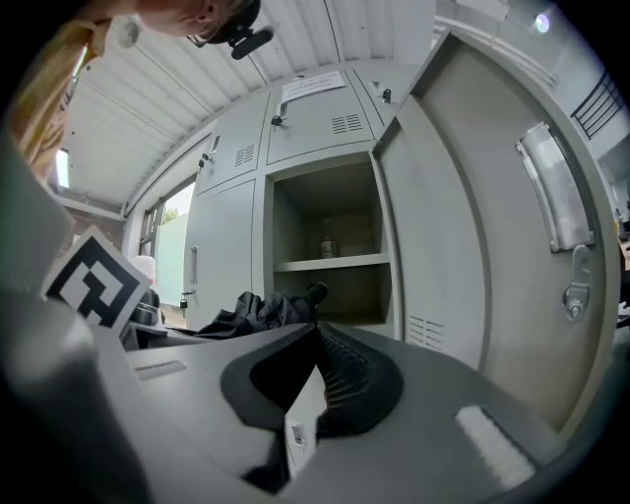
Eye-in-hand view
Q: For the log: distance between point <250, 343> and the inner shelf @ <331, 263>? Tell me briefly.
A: I get 255 mm.
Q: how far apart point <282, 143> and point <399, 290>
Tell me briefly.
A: roughly 412 mm
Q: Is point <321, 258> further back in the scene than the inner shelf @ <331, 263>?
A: yep
